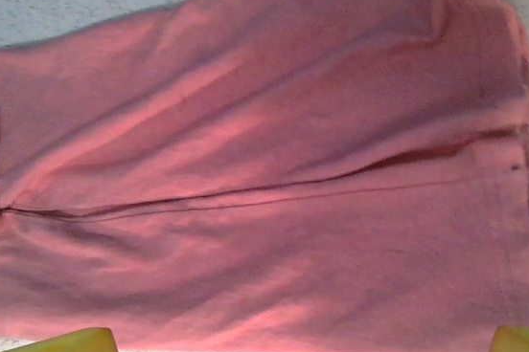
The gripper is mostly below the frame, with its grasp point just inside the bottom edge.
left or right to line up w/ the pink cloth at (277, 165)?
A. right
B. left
B.
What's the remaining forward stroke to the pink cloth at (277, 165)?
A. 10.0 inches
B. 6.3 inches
B.
